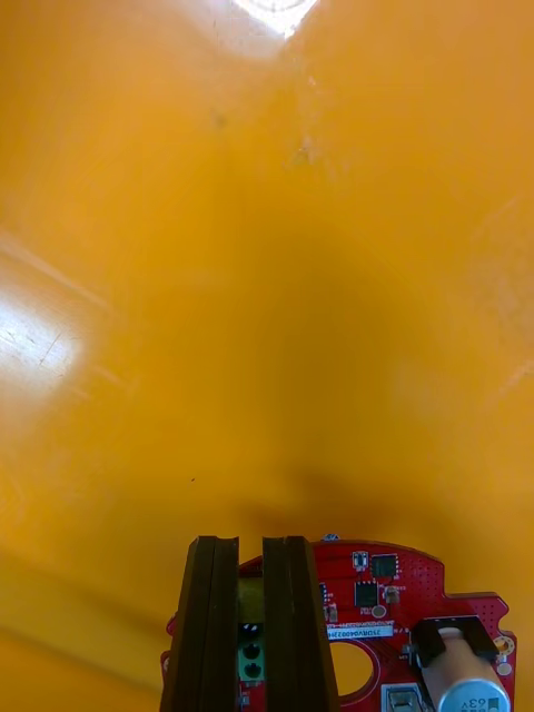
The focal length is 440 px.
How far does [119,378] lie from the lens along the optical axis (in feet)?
0.366

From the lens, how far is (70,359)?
110 mm

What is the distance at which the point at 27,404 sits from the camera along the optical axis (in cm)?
11.6

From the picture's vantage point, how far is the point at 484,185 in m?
0.091

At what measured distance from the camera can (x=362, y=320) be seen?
0.340ft

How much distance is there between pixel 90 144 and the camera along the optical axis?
8.9cm

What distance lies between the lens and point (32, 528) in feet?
0.440

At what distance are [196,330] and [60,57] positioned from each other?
6.1 cm

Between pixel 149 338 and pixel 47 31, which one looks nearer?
pixel 47 31

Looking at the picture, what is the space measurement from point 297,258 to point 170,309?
0.032 metres

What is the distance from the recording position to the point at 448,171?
90mm

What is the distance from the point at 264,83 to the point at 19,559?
0.154 meters

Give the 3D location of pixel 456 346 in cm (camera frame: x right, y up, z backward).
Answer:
(4.9, 0.0, -10.6)

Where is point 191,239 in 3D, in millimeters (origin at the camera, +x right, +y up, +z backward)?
(-14, 23, -97)

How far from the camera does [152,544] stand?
5.34 inches

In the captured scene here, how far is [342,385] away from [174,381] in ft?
0.140

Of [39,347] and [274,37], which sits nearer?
[274,37]

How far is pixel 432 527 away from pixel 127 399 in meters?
0.097

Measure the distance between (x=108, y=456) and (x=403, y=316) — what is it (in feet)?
0.285

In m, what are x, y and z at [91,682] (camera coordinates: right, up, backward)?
(-0.062, -0.127, -0.162)
